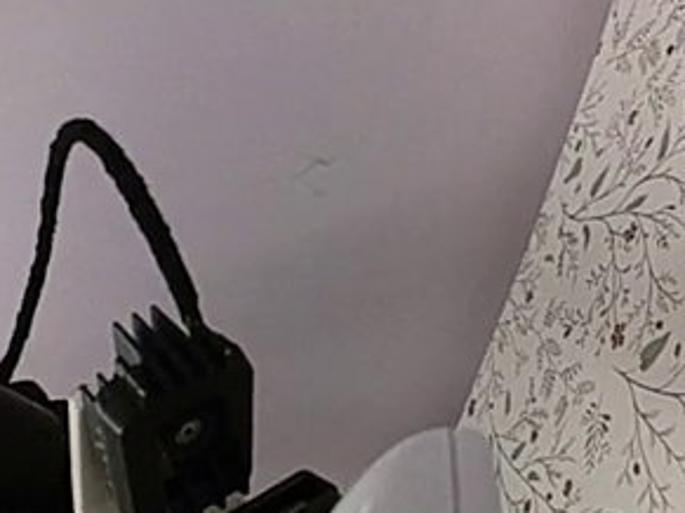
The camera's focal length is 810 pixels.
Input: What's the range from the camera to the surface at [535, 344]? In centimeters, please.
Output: 63.0cm.
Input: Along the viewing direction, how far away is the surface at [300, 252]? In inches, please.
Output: 30.1in.
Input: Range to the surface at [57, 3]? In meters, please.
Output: 0.706m.
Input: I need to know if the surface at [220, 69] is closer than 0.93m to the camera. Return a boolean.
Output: True
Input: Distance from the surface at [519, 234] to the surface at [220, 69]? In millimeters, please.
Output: 328mm.
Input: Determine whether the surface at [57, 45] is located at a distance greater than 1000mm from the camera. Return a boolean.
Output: False
